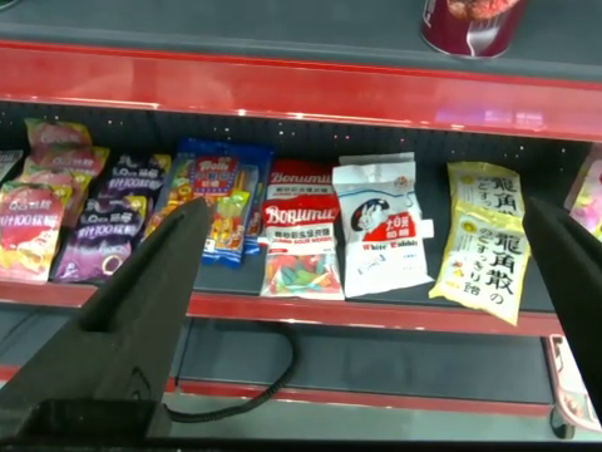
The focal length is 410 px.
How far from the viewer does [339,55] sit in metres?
0.280

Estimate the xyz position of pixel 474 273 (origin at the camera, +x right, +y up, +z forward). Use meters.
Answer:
(0.270, -0.074, 0.622)

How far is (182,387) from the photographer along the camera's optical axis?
3.165ft

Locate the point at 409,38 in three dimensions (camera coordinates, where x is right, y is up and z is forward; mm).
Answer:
(78, 135, 292)

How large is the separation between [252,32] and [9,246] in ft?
1.962

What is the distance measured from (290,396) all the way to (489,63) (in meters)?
0.847

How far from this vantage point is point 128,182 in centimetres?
74.4

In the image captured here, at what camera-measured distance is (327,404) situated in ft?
3.158

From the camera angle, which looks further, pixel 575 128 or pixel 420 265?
pixel 420 265

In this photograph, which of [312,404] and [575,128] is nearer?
[575,128]

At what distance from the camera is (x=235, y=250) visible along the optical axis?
2.134 ft

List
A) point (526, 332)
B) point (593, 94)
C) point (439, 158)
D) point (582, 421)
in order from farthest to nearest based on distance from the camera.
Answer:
point (582, 421), point (439, 158), point (526, 332), point (593, 94)

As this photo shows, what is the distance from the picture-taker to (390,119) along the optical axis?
0.948 ft

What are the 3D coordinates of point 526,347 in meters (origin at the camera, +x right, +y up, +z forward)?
(0.551, -0.297, 0.970)

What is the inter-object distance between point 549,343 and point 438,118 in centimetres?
92.5

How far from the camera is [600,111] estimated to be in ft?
0.898

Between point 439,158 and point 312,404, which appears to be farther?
point 312,404

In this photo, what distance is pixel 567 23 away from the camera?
0.302 meters

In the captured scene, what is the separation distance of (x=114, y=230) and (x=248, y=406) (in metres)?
0.495

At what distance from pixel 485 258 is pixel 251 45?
509mm

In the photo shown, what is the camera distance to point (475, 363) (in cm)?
95.1

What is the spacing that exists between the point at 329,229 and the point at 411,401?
522 mm

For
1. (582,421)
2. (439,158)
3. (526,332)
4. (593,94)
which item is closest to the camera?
(593,94)
